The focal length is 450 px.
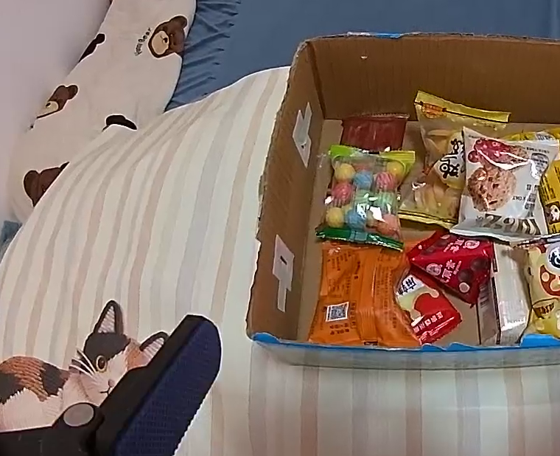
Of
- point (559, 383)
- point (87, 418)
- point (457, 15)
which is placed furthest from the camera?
point (457, 15)

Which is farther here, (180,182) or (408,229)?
(180,182)

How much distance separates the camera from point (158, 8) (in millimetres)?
1215

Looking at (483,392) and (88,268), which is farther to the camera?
(88,268)

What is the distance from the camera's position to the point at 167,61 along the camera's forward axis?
115.9 cm

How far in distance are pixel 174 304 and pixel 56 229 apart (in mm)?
203

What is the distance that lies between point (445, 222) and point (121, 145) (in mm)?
416

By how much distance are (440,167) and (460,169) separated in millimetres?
17

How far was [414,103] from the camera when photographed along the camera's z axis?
1.209ft

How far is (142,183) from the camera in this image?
48.1 cm

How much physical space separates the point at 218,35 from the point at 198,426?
109.1 cm

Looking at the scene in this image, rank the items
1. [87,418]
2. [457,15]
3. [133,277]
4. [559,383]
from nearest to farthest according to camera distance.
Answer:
[87,418] < [559,383] < [133,277] < [457,15]

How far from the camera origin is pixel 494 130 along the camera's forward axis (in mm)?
354

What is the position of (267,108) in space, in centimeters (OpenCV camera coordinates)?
(-1.7, -13.2, 49.5)

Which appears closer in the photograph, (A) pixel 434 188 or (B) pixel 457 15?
(A) pixel 434 188

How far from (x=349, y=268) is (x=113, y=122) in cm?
89.8

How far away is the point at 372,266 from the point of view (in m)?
0.326

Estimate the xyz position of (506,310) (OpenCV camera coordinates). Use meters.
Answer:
(0.163, 0.064, 0.300)

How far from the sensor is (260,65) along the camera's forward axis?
108.9cm

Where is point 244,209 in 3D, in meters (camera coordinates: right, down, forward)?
(-0.034, -0.017, 0.431)

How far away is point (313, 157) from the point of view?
41.6 centimetres

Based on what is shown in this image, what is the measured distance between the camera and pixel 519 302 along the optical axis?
29.9 centimetres

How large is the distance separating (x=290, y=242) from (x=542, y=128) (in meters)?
0.268
